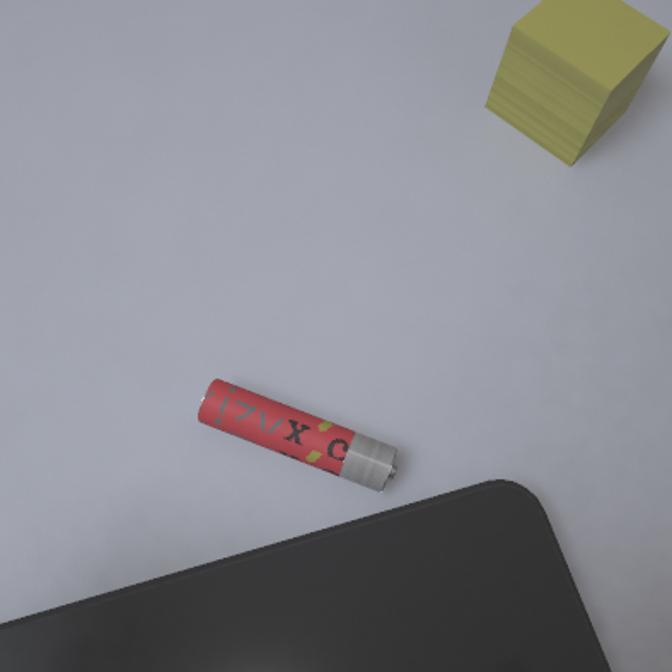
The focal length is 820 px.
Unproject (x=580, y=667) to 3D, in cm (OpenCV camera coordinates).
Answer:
(4.9, 6.6, 16.5)

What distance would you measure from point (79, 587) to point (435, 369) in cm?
9.2

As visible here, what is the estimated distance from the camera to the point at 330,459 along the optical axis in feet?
0.587

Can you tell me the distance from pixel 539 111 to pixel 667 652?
0.141 m

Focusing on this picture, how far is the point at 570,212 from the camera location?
8.89 inches

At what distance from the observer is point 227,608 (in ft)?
0.540

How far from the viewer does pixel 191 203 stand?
0.216 metres

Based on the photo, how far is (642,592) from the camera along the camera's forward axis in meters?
0.180

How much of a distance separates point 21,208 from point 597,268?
15.3cm

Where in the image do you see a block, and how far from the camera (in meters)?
[573, 67], 0.208 meters

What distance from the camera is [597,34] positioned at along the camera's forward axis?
0.213m

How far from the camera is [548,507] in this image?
0.614 ft

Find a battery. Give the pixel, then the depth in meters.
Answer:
(297, 435), 0.179 meters

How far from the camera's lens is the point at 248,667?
6.30 inches

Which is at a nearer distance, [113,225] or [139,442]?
[139,442]

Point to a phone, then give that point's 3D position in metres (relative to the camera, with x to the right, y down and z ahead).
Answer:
[311, 655], at (-0.005, 0.061, 0.162)

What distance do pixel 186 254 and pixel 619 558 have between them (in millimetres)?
126

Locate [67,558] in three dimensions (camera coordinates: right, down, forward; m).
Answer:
(-0.055, 0.046, 0.174)
